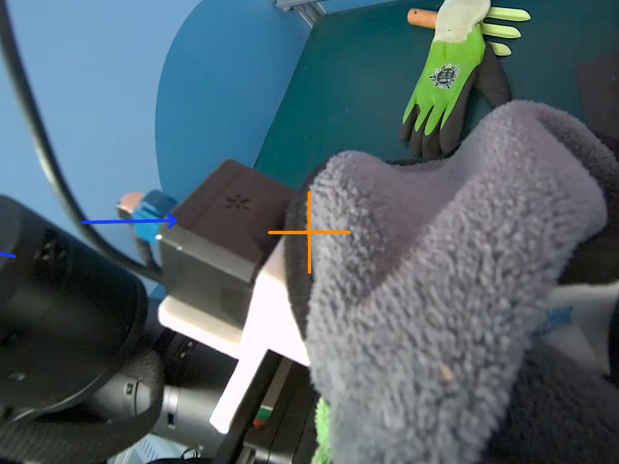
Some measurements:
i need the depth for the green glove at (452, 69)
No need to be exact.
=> About 0.47m from the camera.
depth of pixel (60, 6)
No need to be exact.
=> Roughly 0.58m from the viewpoint.
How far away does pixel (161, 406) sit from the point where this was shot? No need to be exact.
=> I'd estimate 0.17m.
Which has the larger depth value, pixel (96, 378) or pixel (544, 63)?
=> Pixel (544, 63) is further.
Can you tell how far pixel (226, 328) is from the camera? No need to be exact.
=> Close to 0.10m.
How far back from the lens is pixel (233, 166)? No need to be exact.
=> It's 0.10m away.
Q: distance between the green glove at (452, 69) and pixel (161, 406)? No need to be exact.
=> Straight line: 0.50m.
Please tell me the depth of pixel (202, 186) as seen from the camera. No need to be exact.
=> That's 0.10m.
